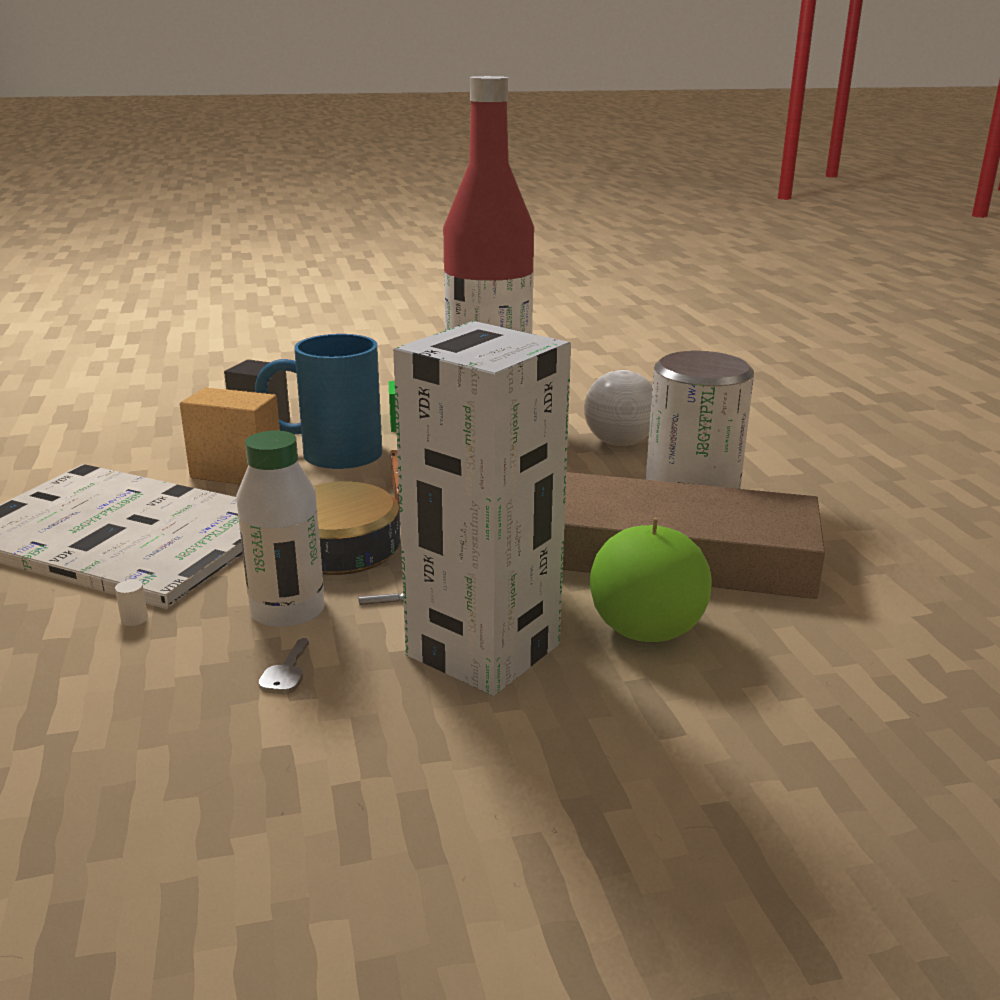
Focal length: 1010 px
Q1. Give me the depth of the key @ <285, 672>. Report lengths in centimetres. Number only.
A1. 58.3

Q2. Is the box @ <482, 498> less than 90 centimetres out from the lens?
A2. Yep

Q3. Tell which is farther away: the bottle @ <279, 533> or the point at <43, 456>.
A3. point at <43, 456>

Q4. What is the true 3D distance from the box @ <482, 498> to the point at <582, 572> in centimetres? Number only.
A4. 19.5

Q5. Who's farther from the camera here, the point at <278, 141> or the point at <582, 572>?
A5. point at <278, 141>

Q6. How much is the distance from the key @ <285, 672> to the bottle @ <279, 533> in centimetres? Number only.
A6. 8.3

